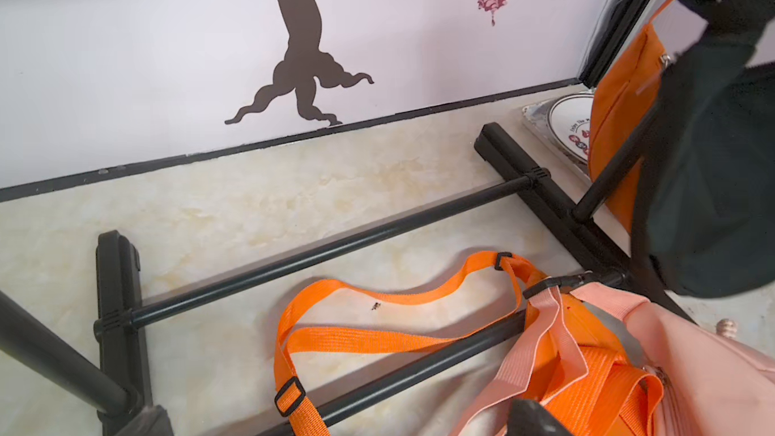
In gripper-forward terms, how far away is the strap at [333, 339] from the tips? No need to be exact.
0.24 metres or so.

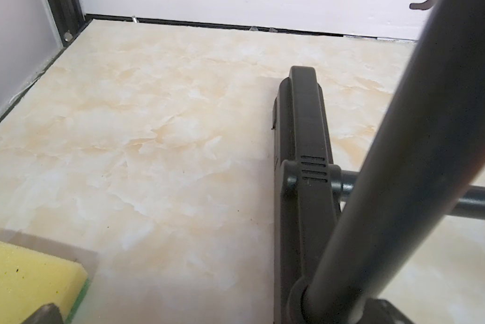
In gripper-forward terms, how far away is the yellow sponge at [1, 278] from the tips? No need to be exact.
0.05 metres or so.

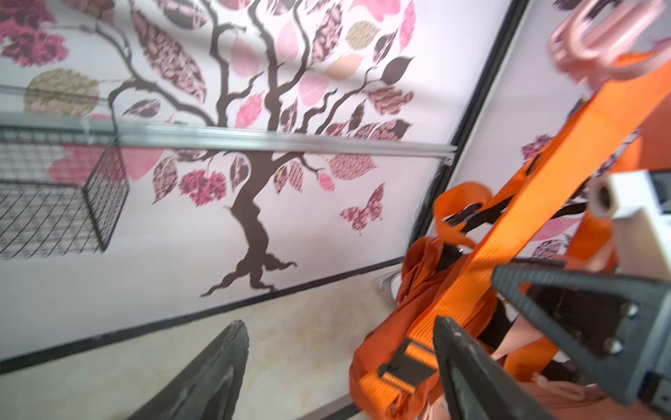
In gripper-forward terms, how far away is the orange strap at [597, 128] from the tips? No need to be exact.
0.09 metres or so.

